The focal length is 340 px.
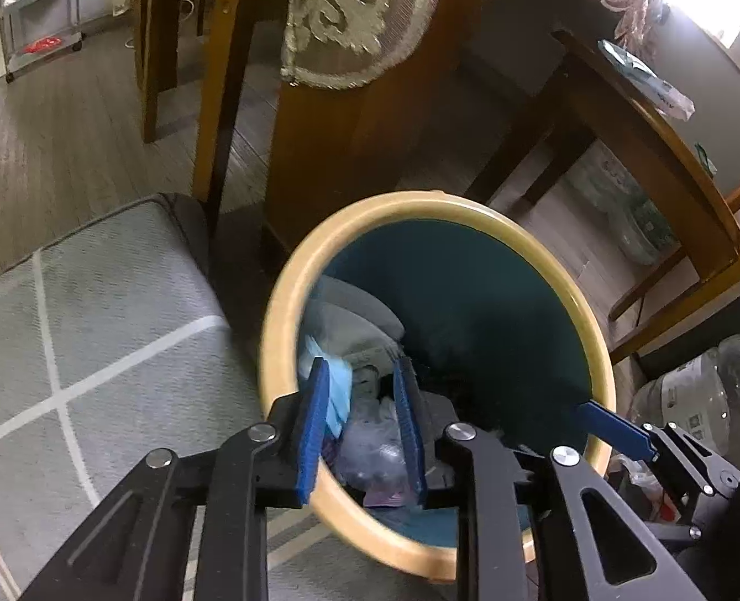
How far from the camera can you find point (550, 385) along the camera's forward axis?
26.9 cm

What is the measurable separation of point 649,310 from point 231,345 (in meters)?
1.10

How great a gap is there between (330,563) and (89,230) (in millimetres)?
263

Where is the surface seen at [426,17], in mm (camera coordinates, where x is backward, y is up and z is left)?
(-134, 150, -32)

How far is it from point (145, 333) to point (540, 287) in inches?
11.70

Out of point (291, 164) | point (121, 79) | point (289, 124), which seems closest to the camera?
point (289, 124)

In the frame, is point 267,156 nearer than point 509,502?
No

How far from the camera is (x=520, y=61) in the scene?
41.51 inches

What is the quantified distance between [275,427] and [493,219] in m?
0.24

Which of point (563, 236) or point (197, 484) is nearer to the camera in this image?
point (197, 484)

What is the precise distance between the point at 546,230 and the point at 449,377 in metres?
0.58

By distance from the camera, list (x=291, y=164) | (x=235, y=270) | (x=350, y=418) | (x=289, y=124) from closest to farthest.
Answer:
(x=289, y=124) → (x=291, y=164) → (x=350, y=418) → (x=235, y=270)

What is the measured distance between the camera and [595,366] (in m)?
0.23

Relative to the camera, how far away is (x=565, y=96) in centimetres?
33.7

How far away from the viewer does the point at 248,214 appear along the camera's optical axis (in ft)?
1.71

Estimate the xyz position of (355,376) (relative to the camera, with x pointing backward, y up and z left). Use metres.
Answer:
(-0.354, -0.080, 0.016)

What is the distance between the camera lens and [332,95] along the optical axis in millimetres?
203

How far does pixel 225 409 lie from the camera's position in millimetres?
164

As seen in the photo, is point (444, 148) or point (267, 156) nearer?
point (267, 156)

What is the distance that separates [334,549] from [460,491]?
123 mm

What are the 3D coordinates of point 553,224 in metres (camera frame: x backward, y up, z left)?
(-0.792, 0.197, -0.487)

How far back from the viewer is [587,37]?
282 millimetres

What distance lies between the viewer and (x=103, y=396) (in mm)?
141
